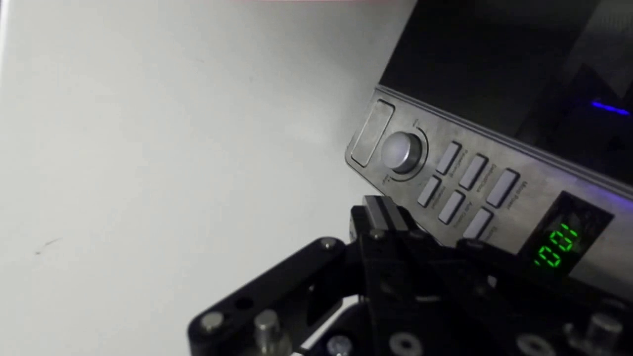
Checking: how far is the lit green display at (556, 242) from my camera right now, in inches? Depth: 6.9 in.
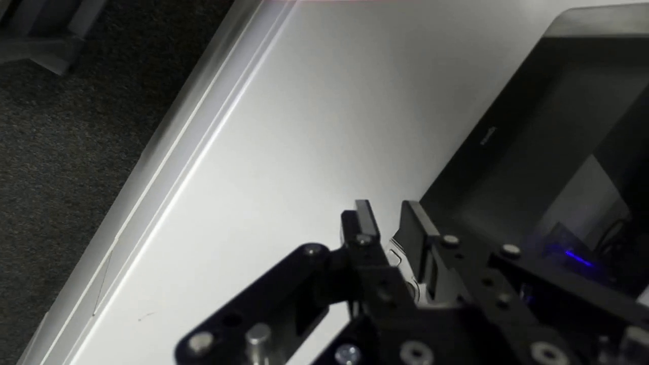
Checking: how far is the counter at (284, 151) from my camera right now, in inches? Depth: 15.1 in.
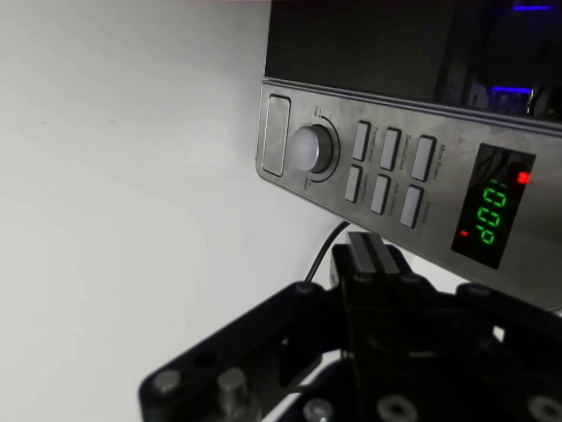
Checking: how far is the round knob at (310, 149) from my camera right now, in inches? Depth: 10.3 in.
